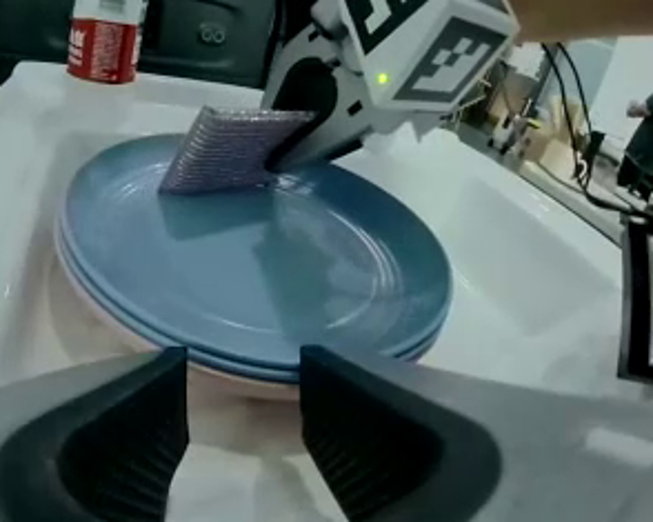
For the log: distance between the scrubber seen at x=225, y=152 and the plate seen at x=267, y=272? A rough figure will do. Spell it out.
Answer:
eighty-nine millimetres
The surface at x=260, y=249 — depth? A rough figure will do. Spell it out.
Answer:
two hundred twenty-two millimetres
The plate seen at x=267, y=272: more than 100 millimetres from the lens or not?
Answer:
yes
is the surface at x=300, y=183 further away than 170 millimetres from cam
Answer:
yes
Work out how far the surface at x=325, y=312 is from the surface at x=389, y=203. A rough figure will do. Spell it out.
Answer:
one hundred twenty-eight millimetres
